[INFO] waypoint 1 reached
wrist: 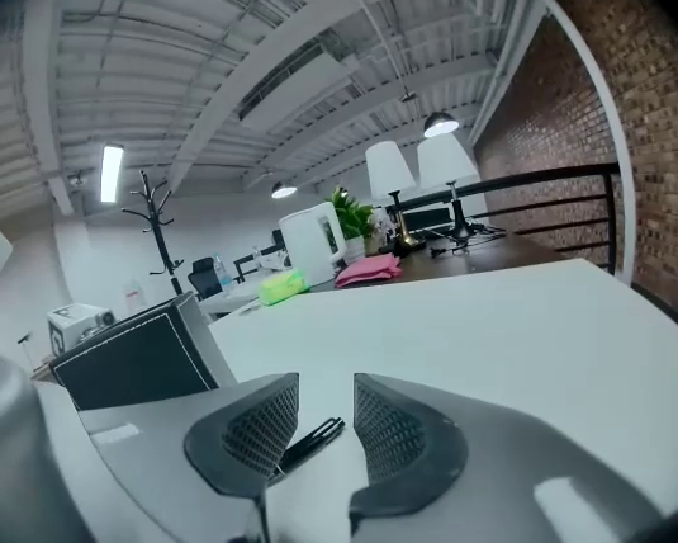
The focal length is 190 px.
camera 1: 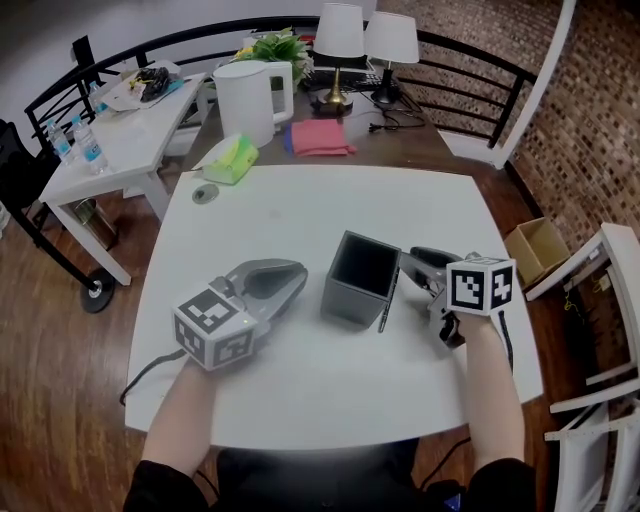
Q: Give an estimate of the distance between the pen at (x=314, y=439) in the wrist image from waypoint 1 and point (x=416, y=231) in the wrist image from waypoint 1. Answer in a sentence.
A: That's roughly 1.05 m.
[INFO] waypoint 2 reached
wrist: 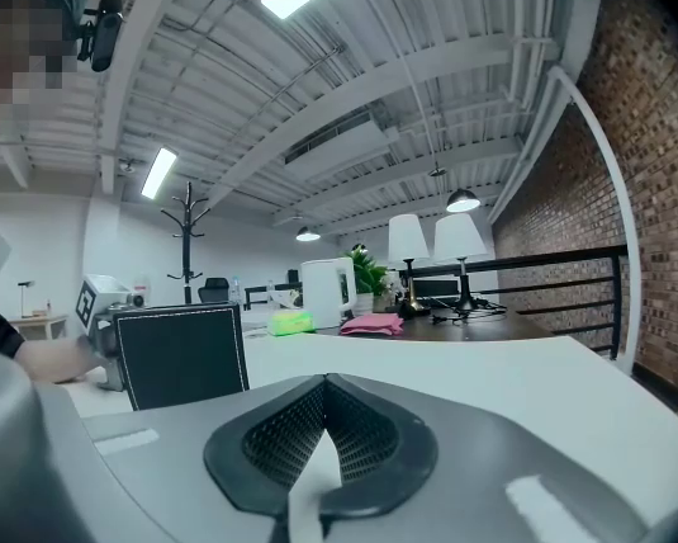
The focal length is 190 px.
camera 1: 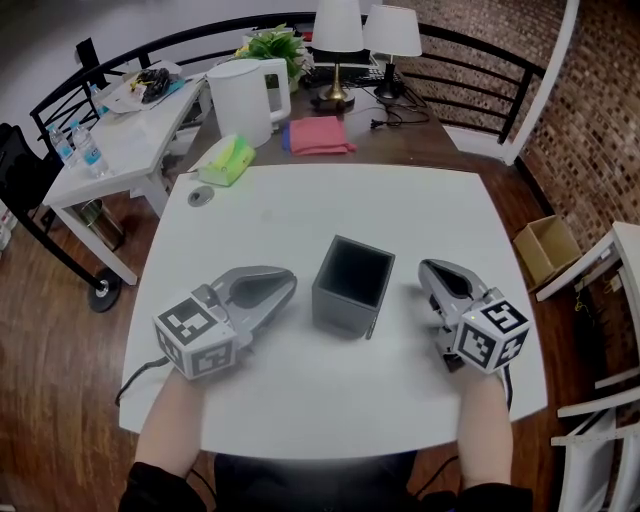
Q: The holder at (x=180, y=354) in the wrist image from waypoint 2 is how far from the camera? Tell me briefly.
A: Around 0.10 m.
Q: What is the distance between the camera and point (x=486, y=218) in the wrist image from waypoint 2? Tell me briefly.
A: Roughly 4.46 m from the viewpoint.
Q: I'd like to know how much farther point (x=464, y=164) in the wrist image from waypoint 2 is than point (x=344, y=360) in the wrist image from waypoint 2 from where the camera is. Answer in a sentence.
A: Depth difference is 2.51 m.
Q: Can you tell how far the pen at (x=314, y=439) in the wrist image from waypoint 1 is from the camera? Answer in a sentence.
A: The camera is 0.10 m from the pen at (x=314, y=439) in the wrist image from waypoint 1.
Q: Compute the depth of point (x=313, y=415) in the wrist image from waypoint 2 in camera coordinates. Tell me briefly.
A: 0.09 m.
